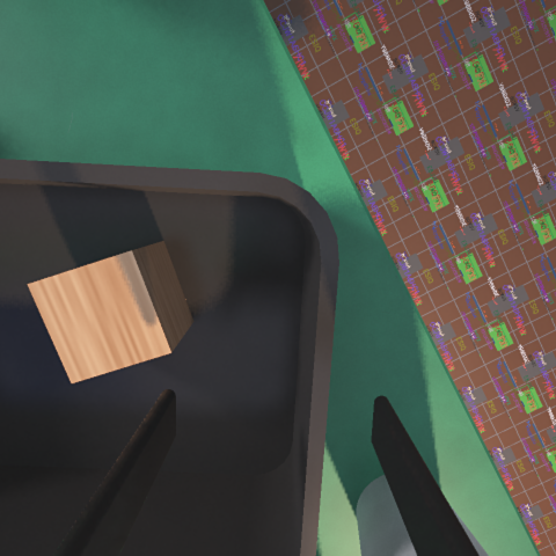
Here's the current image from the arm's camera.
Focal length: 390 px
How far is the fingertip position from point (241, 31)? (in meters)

0.176

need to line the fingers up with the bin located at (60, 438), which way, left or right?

left

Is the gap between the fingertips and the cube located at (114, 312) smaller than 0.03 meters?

no

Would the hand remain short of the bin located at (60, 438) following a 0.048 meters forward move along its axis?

yes

